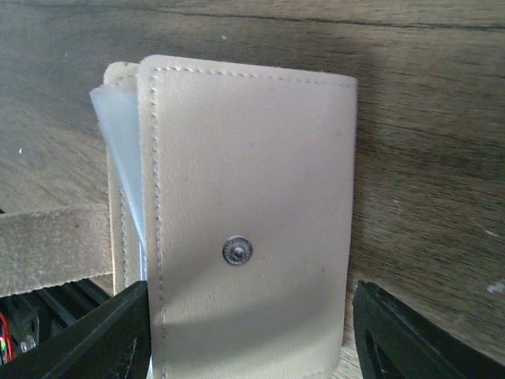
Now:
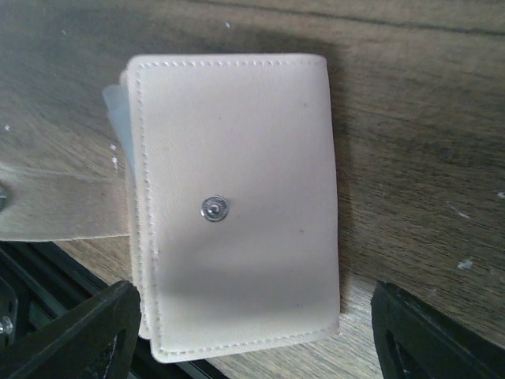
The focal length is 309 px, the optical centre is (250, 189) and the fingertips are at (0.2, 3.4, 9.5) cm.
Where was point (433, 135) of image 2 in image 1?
[452, 145]
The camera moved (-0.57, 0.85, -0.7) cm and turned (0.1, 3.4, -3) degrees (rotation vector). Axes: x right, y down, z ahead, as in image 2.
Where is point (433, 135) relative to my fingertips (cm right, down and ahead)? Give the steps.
Match in image 1: (452, 145)
Lens distortion: small
With the camera's turn undone = (452, 145) rotated by (-0.1, -3.4, 3) degrees = (429, 157)
Parallax in y = 157 - 135 = 22 px
Pixels from centre = 157 - 189 = -32 px
Depth = (focal length * move down - pixels from centre * move ahead) / parallax = (309 * 0.85 - (-32) * (-0.7)) / 22 = (262.65 - 22.4) / 22 = 240.25 / 22 = 10.9 cm
Right of the camera = (x - centre x) * depth / focal length = (433 - 250) * 10.9 / 309 = 6.5 cm
Down from the camera = (y - centre y) * depth / focal length = (135 - 189) * 10.9 / 309 = -1.9 cm
Offset = (right, down, depth) - fingertips = (6.5, -1.9, 10.9) - (0.2, 3.4, 9.5) = (6.3, -5.3, 1.4) cm
Between the fingers? no
